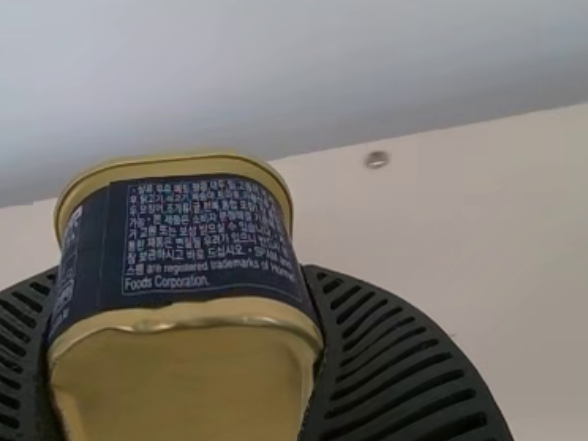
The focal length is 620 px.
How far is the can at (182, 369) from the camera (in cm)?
9.4
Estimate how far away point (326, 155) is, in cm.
41.9
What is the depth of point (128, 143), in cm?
51.4
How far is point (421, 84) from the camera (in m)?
0.42
